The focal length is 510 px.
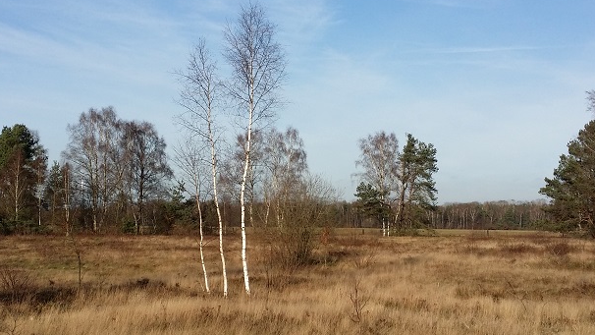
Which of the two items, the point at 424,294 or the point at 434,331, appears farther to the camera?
the point at 424,294

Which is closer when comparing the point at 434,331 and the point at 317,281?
the point at 434,331

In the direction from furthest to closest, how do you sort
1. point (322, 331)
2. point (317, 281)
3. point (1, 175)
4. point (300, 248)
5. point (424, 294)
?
point (1, 175), point (300, 248), point (317, 281), point (424, 294), point (322, 331)

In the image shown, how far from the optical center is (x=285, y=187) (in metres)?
22.5

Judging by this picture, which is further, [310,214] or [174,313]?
[310,214]

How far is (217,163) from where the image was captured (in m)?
14.4

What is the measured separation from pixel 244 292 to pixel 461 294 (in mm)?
5752

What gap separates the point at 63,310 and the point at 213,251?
2029 cm

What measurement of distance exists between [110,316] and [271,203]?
1502cm

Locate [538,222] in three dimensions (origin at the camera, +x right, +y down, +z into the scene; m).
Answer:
(24.02, 5.56, 51.51)

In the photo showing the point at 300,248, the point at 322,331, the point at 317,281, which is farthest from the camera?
the point at 300,248

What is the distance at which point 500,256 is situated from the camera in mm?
25147

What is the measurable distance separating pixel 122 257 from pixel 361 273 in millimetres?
12912

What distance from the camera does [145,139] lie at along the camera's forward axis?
5400cm

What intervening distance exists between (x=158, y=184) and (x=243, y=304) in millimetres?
44932

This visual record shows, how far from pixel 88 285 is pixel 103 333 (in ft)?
24.6

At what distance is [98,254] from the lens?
26876mm

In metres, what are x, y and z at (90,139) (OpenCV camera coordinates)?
(-19.49, -2.62, 48.28)

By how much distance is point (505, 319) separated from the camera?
979 centimetres

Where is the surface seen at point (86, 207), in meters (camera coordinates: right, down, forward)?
(-19.93, 3.85, 48.07)

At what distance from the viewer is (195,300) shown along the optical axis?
1138 centimetres

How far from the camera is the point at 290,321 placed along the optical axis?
29.2 ft

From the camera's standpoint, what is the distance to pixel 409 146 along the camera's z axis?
52.7 meters
